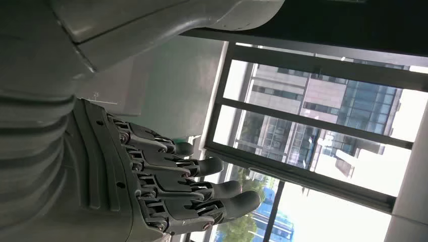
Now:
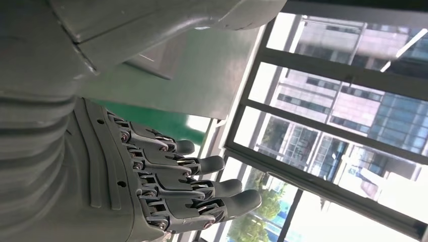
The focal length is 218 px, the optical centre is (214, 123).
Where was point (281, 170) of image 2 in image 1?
[261, 164]
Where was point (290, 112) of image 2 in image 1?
[265, 105]
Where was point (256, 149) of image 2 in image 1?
[236, 145]
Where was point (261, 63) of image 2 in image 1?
[232, 61]
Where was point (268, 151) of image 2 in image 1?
[247, 145]
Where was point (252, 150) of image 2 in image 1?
[232, 148]
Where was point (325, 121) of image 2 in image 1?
[299, 110]
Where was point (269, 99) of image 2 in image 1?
[243, 95]
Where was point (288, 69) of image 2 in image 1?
[259, 63]
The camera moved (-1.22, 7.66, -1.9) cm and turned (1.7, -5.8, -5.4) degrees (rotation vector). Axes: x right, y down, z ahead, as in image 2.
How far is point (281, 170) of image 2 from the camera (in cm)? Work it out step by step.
In image 1: (261, 164)
Lens distortion: small
Corrected for the turn = (261, 164) rotated by (-1.7, 5.8, 5.4) degrees = (280, 177)
Disparity in y = 177 - 170 = 7 px, too small to triangulate
Estimated depth: about 250.2 cm
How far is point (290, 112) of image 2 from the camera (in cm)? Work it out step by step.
In image 1: (265, 105)
Lens distortion: small
Corrected for the turn = (265, 105) rotated by (-1.7, 5.8, 5.4) degrees = (290, 117)
Disparity in y = 117 - 112 = 5 px, too small to triangulate
Estimated depth: about 250.4 cm
